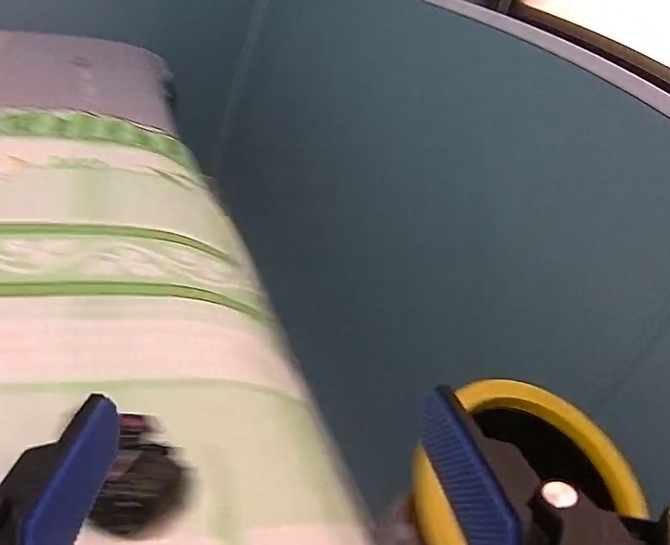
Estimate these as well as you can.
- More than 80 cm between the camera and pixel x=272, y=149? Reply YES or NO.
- YES
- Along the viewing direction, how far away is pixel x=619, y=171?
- 49.3 cm
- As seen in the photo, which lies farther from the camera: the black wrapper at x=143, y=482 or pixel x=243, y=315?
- pixel x=243, y=315
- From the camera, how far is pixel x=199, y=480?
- 28.4 cm
